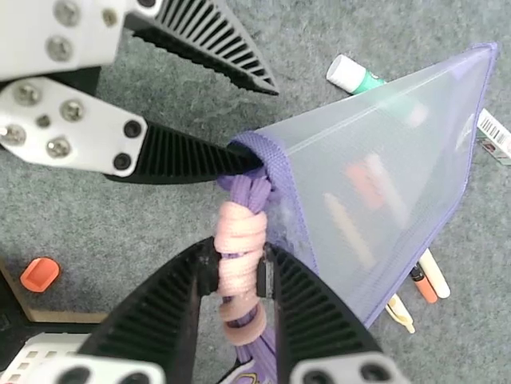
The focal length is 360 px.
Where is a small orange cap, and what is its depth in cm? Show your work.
Location: (39, 274)
Edge pixels: (29, 263), (50, 285)
Apparent size = √((50 − 29)² + (285 − 263)²) = 30 px
Real size ≈ 1.9 cm
Distance from the camera = focal length × real size / apparent size = 360 × 1.9 / 30 = 22.8 cm
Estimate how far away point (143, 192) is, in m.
0.248
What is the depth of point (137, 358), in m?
0.077
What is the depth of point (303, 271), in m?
0.110
